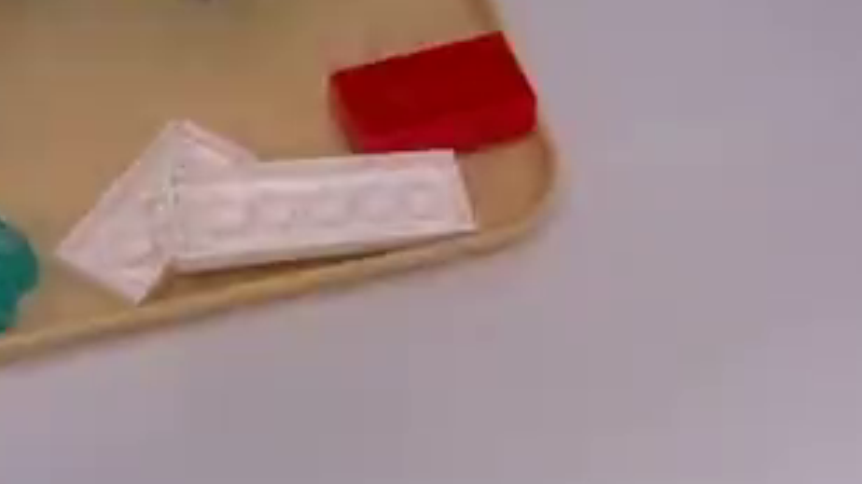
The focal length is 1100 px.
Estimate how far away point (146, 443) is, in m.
0.334
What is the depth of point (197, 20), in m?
0.402
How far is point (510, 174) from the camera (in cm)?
38.5
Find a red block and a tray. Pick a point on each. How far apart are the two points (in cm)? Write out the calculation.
Red block: at (457, 96), depth ≈ 37.3 cm
Tray: at (20, 82), depth ≈ 38.3 cm
Offset across the image ≈ 15.3 cm
Depth offset = 38.3 - 37.3 = 1.0 cm
Total distance = √(offset across the image² + depth offset²) = √(15.3² + 1.0²) = 15.3 cm
